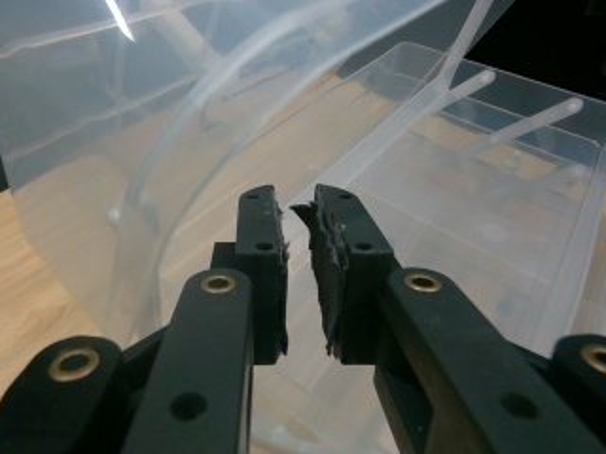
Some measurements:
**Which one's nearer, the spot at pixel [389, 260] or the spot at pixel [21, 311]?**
the spot at pixel [389, 260]

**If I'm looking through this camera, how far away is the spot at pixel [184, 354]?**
5.8cm

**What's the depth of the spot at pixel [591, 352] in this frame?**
6.6cm

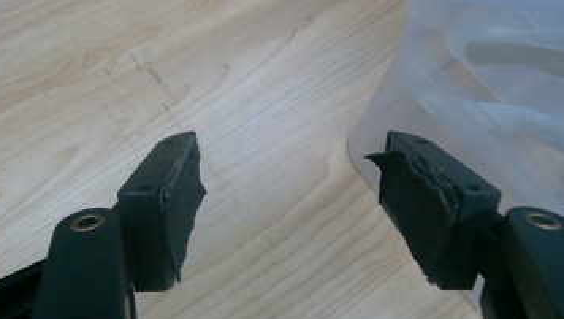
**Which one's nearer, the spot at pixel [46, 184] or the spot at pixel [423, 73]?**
the spot at pixel [423, 73]

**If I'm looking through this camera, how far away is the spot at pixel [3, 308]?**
6.1cm

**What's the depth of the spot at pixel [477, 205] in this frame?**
7.9cm

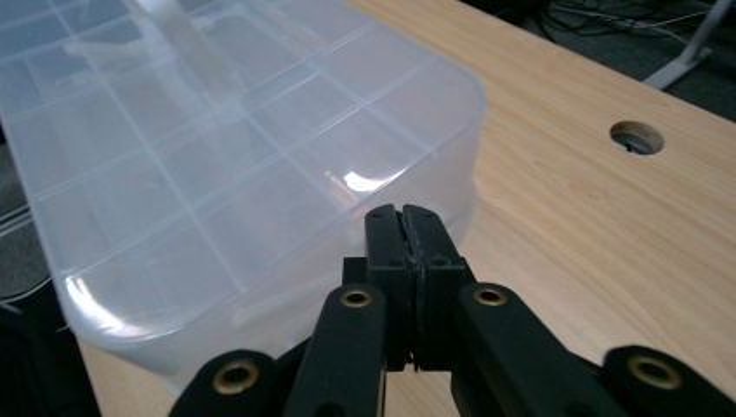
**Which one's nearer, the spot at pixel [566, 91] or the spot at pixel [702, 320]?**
the spot at pixel [702, 320]

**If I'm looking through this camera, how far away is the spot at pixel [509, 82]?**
44.4cm

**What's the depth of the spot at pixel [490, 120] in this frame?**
40.9cm

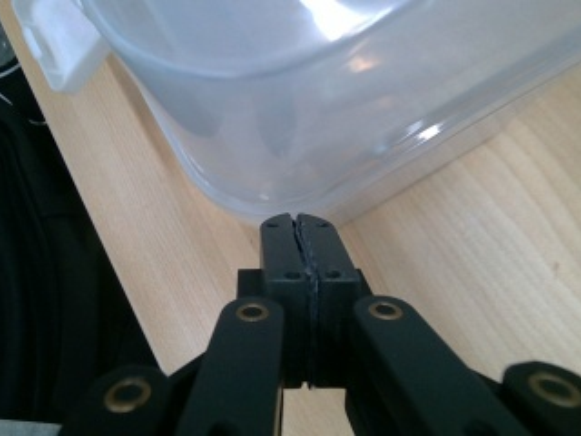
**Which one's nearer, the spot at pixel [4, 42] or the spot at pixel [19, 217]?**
the spot at pixel [19, 217]

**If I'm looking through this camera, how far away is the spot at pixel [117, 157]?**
25.1cm

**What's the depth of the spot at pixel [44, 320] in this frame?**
24.5cm

